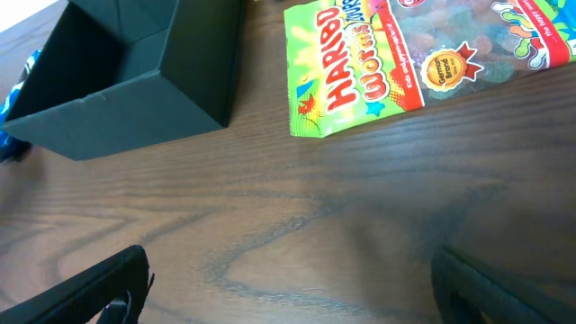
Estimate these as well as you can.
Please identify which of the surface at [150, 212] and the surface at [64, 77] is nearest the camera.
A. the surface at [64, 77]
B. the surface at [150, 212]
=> B
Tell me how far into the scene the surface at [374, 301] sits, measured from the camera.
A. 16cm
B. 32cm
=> A
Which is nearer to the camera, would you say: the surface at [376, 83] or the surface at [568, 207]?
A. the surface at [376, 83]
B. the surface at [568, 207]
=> B
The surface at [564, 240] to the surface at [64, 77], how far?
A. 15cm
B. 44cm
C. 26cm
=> B
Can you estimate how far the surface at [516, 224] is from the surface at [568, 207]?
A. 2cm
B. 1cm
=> A
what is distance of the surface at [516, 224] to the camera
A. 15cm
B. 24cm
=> A
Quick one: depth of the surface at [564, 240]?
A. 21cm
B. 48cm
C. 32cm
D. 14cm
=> D
